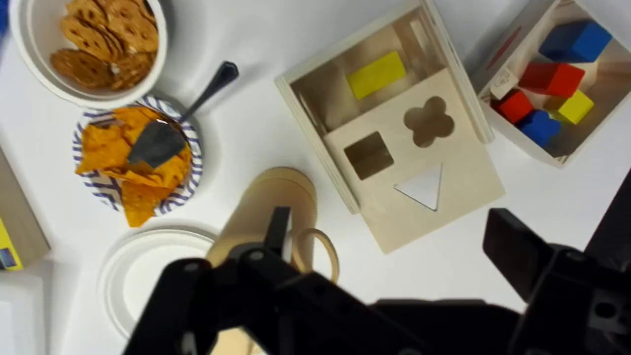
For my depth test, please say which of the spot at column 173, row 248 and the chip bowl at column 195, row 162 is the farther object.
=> the spot at column 173, row 248
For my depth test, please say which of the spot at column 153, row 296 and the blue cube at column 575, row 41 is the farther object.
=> the blue cube at column 575, row 41
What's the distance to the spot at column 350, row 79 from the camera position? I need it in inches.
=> roughly 16.7 in
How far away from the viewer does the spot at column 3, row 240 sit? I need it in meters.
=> roughly 0.450 m
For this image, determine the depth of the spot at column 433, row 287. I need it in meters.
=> roughly 0.516 m
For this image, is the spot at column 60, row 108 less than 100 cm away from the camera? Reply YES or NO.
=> YES
